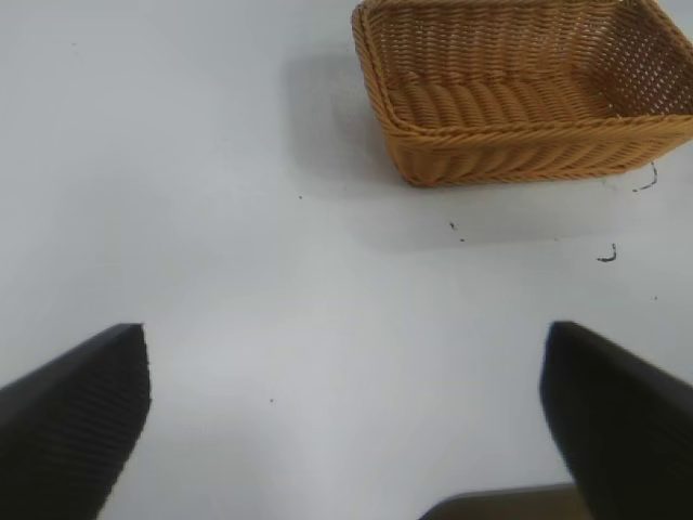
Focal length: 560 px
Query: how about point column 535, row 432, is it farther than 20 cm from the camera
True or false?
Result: True.
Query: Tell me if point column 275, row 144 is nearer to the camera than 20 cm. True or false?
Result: False.
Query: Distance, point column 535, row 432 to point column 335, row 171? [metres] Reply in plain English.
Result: The estimated distance from point column 335, row 171 to point column 535, row 432 is 0.243 m.
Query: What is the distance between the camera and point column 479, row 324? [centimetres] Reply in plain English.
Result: In this image, the depth of point column 479, row 324 is roughly 37.5 cm.
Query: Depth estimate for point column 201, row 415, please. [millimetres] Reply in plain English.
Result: The distance between the lens and point column 201, row 415 is 330 mm.
